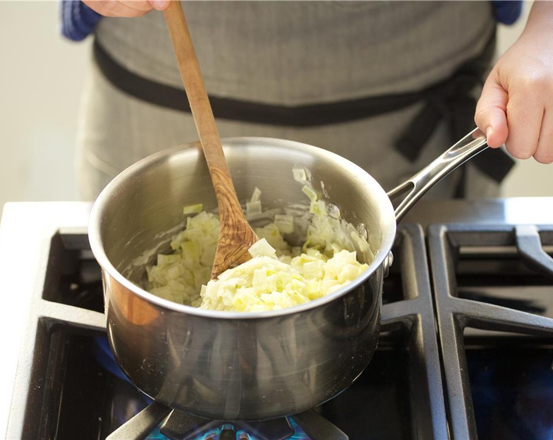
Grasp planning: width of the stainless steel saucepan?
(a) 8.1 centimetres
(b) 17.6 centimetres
(b) 17.6 centimetres
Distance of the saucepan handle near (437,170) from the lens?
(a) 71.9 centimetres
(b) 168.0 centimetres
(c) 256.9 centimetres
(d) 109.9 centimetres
(a) 71.9 centimetres
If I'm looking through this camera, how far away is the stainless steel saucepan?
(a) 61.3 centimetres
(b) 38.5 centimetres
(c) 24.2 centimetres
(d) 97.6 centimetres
(a) 61.3 centimetres
